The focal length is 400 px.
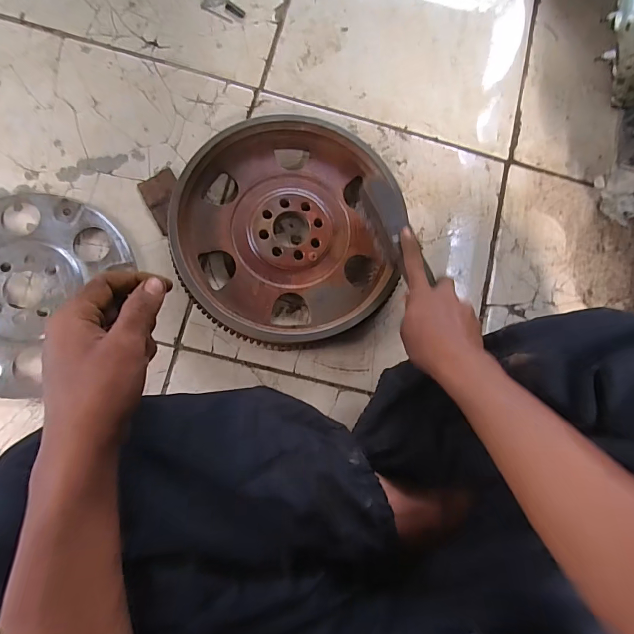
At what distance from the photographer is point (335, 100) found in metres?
0.610

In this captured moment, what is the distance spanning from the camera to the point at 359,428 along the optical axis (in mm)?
474

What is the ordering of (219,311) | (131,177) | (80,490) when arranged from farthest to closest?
(131,177), (219,311), (80,490)

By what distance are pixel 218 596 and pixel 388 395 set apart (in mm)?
277

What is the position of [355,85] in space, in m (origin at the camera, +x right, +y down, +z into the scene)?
(0.060, -0.359, 0.617)

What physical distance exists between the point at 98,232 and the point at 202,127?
0.211m

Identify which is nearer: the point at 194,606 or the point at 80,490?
the point at 80,490

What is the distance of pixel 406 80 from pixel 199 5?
33.7 cm

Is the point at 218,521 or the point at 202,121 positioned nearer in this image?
the point at 218,521

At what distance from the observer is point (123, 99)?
57.4 cm

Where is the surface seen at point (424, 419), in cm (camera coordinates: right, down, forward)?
(11.7, 11.2, 43.3)

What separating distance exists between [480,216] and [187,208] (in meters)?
0.428

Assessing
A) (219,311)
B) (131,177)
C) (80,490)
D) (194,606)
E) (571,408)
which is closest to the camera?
(80,490)

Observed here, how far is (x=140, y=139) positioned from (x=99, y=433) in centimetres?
47.3

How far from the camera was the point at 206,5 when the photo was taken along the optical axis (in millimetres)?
606

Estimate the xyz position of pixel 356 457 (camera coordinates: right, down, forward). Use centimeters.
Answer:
(4.3, 15.4, 43.7)

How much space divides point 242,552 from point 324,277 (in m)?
0.342

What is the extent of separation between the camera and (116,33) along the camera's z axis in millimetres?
586

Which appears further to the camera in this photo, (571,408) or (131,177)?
(131,177)

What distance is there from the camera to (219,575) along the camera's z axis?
301 millimetres

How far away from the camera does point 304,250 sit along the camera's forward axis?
546mm

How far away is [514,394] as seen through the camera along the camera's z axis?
1.179ft

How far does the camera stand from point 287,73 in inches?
23.92
